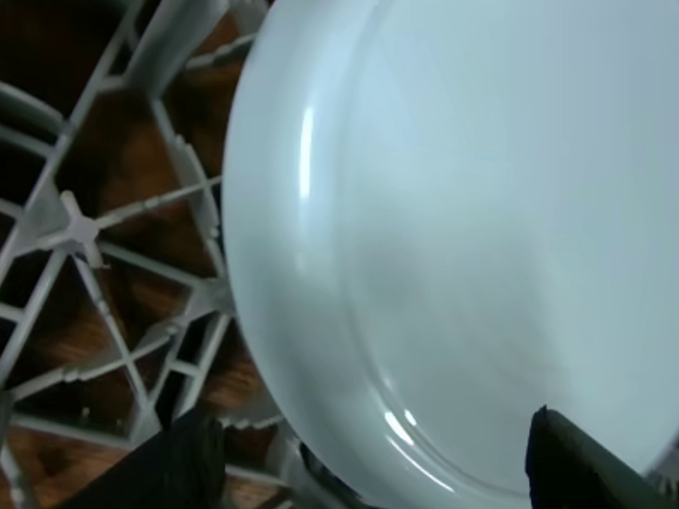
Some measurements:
Q1. what depth is the surface at column 203, row 477 at
Reply in plain English.
A1. Somewhere near 3.5 in.

Q2. Find the depth of the surface at column 124, row 258. Reply in plain English.
A2. 6.8 in, roughly.

Q3. How far does the camera sit from the surface at column 172, row 501? Reply in plain English.
A3. 3.0 in or so.

Q4. How far apart are the surface at column 341, row 492 and the surface at column 203, row 477 in real space, point to point? Reply in plain English.
A4. Best guess: 5.0 in.

Q5. Between the surface at column 124, row 258 and the surface at column 172, row 501, how far is it? Reply in plain English.
A5. Estimated: 4.3 in.

Q6. Estimate how far from the lens the surface at column 164, row 279 is. Reply in plain English.
A6. It's about 7.1 in away.

Q7. For my depth test, please say which of the surface at column 330, row 331 and the surface at column 341, row 492 is the farther object. Reply in plain English.
A7. the surface at column 341, row 492

